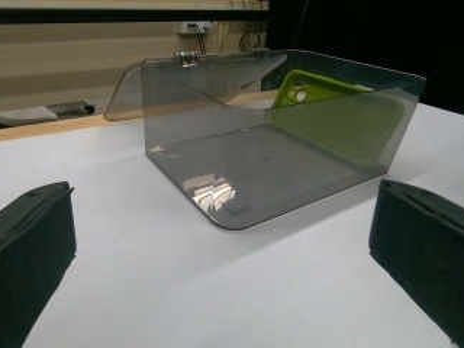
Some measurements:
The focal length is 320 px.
The width of the box is twenty-five centimetres.
